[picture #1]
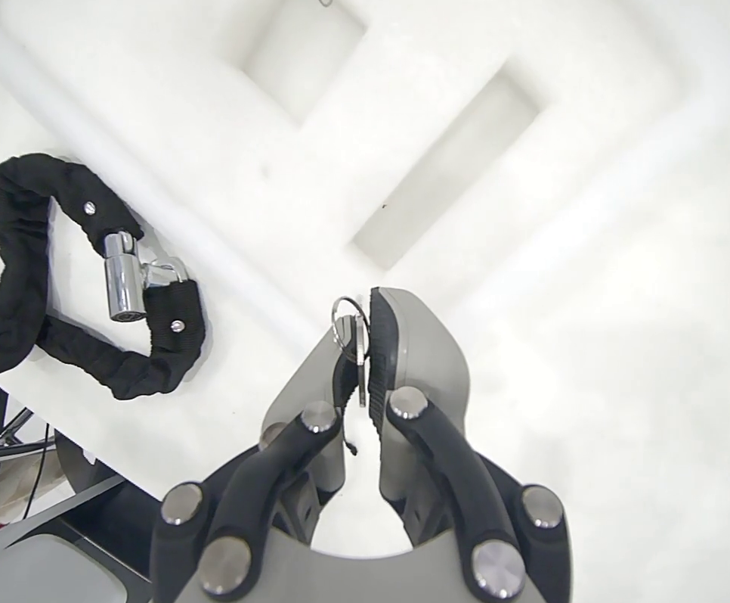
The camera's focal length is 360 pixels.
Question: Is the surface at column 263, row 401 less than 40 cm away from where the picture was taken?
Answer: Yes.

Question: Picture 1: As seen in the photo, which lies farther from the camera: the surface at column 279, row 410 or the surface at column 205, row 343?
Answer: The surface at column 205, row 343.

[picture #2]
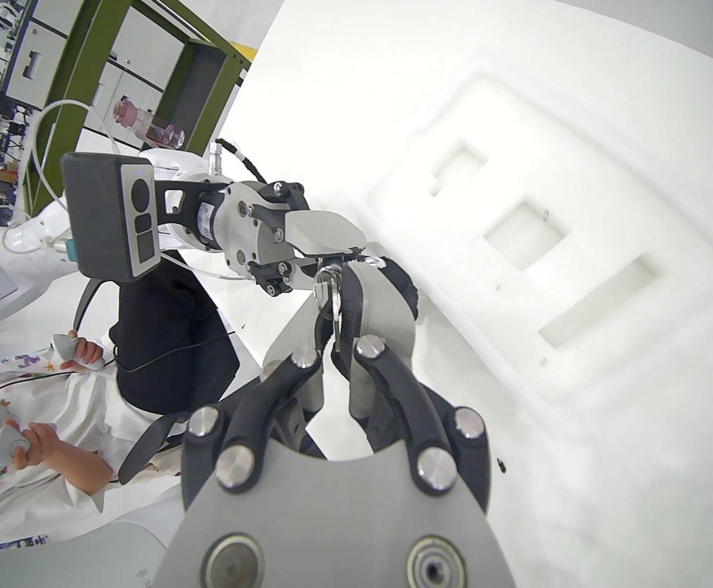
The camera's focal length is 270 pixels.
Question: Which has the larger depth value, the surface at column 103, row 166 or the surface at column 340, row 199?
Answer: The surface at column 340, row 199.

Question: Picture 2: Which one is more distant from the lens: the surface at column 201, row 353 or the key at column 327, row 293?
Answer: The surface at column 201, row 353.

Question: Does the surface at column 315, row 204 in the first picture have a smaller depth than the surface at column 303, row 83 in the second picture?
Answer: Yes.

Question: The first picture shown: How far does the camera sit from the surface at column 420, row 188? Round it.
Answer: 17 cm.

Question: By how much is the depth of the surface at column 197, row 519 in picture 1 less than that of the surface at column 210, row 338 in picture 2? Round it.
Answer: 65 cm.

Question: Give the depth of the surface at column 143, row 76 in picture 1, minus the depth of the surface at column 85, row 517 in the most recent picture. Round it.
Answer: -41 cm.

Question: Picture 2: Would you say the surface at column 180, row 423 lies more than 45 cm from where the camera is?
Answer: Yes.

